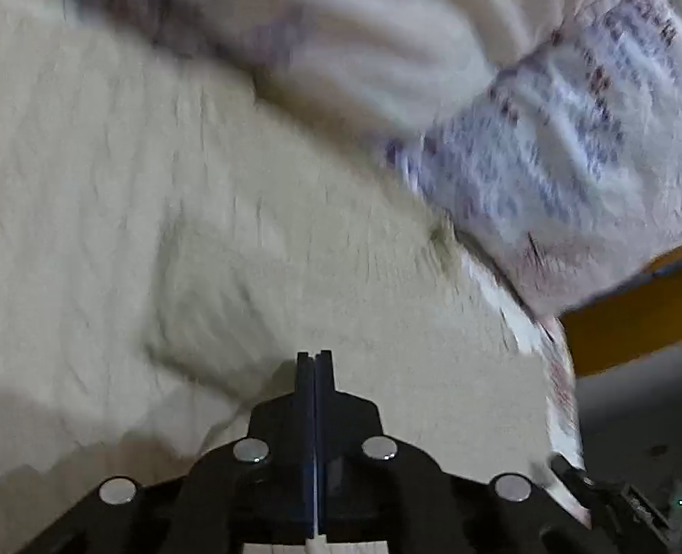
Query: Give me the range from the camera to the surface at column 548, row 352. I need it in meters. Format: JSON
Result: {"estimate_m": 0.578}
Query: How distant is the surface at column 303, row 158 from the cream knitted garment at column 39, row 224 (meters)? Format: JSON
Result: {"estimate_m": 0.138}
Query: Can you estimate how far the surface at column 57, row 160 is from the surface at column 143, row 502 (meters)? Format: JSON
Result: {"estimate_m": 0.102}
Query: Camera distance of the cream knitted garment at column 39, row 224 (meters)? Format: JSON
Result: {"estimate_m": 0.098}
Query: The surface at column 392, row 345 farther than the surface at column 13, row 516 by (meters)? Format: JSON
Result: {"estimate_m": 0.154}
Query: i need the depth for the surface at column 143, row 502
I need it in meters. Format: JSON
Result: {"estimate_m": 0.065}
